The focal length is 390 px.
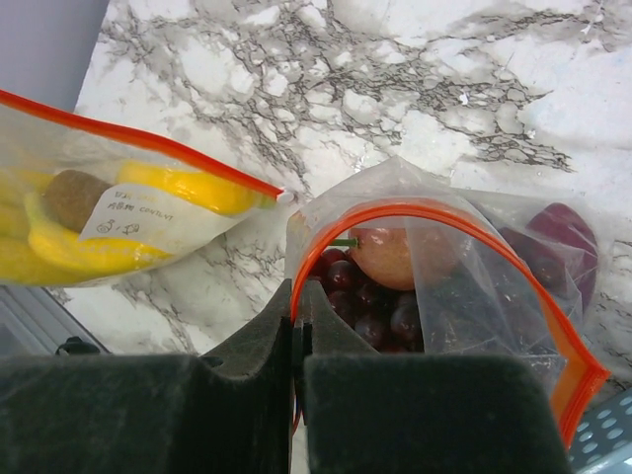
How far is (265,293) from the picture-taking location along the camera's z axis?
367 mm

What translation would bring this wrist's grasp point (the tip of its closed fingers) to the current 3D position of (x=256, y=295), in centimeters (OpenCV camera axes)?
(-5.2, 3.6, 22.3)

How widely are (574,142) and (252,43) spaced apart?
296mm

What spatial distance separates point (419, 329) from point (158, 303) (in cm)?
32.6

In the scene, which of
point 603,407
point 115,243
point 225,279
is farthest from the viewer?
point 225,279

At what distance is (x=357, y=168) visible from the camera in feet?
1.082

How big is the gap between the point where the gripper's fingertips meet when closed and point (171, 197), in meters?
0.175

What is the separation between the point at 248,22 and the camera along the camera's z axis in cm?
38.4

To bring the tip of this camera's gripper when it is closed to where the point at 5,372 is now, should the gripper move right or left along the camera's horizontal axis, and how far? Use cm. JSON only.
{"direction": "left", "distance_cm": 2.1}

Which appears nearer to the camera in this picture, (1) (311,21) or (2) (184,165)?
(2) (184,165)

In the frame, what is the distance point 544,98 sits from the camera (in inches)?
10.63

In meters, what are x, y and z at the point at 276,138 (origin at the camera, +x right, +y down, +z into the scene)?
(-0.039, -0.094, 0.366)

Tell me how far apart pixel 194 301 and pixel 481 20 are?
1.186 ft

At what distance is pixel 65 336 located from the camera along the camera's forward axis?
19.80 inches

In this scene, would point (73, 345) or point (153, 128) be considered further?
point (73, 345)

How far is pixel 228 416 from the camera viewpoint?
0.040 meters

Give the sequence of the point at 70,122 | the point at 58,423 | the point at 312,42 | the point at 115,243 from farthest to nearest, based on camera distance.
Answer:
the point at 312,42 > the point at 115,243 > the point at 70,122 > the point at 58,423

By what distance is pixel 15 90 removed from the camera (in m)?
0.476

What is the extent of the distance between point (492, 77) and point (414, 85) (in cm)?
5.8

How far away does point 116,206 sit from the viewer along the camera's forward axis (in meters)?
0.268

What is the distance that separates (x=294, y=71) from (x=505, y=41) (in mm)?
177

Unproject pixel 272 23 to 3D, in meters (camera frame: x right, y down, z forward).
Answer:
(-0.044, -0.208, 0.372)

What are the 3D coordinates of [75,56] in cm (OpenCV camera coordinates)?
(-32.2, -24.2, 51.1)

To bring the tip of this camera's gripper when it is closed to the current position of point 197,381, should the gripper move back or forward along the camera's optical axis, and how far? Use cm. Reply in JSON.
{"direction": "back", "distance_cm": 11.6}

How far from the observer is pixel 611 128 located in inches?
9.94

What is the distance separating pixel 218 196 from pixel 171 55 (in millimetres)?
231

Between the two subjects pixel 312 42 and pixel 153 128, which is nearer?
pixel 312 42
